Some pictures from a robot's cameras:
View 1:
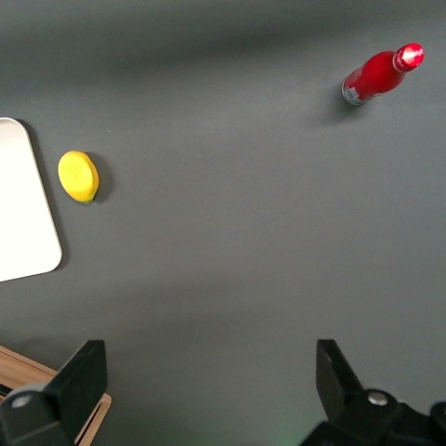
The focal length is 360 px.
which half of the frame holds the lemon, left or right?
left
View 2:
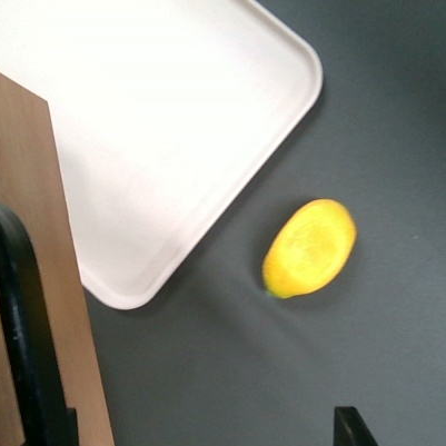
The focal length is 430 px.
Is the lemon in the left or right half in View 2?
right
